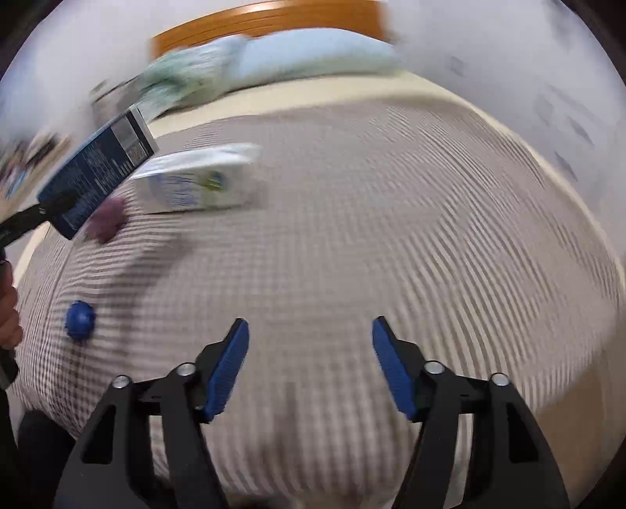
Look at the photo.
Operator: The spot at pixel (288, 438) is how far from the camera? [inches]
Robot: 5.8 inches.
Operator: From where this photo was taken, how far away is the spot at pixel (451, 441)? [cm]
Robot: 4.2 centimeters.
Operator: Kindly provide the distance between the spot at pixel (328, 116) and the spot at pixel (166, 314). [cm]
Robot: 54.4 centimeters.
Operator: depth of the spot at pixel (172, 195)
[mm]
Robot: 290 millimeters.
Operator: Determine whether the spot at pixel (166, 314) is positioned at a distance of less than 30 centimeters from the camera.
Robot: Yes.
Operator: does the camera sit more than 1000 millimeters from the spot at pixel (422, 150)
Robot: No.
